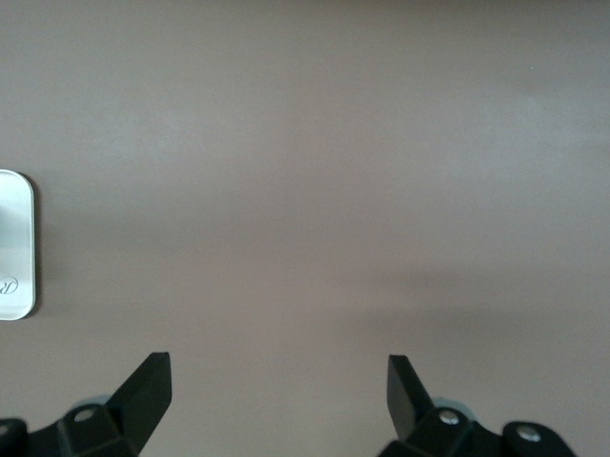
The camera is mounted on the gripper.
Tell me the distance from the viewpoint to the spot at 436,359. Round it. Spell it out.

Fifty-nine centimetres.

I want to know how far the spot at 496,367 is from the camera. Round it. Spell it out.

Fifty-nine centimetres.

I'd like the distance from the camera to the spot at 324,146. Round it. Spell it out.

Fifty-four centimetres.

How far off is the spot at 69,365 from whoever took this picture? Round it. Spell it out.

Fifty-seven centimetres.

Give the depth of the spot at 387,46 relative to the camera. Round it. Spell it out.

Fifty-two centimetres.

